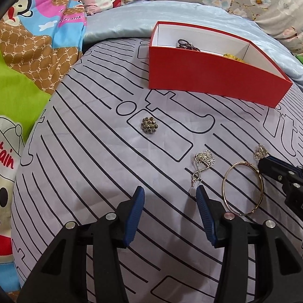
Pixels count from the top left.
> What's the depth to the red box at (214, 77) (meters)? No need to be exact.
0.17
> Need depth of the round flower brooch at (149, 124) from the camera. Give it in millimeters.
147
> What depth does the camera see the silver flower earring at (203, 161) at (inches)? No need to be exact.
6
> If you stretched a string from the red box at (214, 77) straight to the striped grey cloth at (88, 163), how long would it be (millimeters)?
183
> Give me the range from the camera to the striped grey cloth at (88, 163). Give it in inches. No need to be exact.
5
